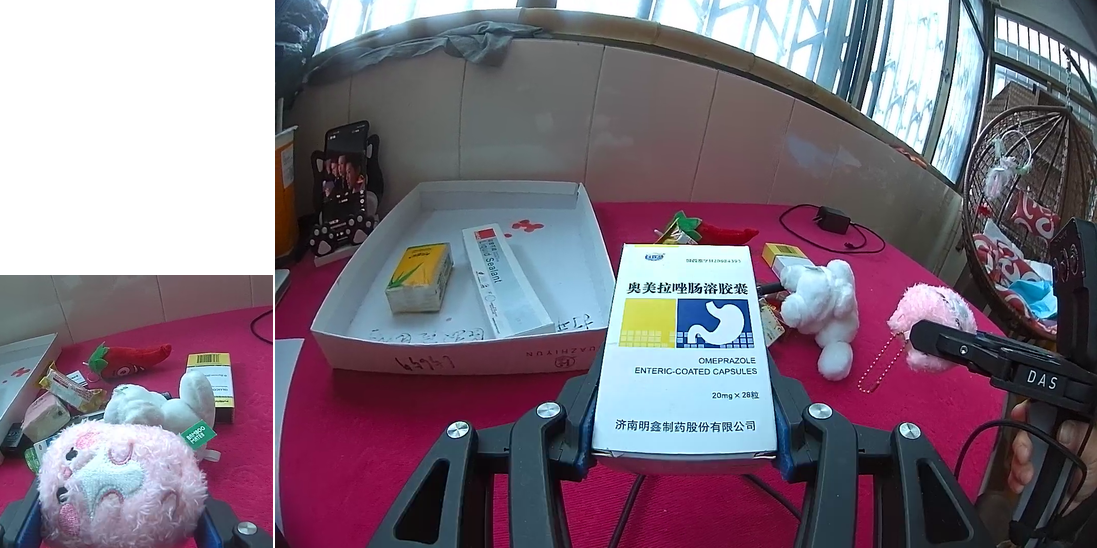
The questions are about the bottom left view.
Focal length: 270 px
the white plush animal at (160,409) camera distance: 201 millimetres
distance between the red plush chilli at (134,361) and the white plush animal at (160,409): 174 millimetres
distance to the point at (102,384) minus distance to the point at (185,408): 167 millimetres
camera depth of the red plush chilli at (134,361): 361 millimetres
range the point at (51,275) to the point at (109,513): 498 millimetres
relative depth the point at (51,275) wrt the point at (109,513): 368 millimetres
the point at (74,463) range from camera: 95 millimetres
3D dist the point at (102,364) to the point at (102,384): 35 millimetres
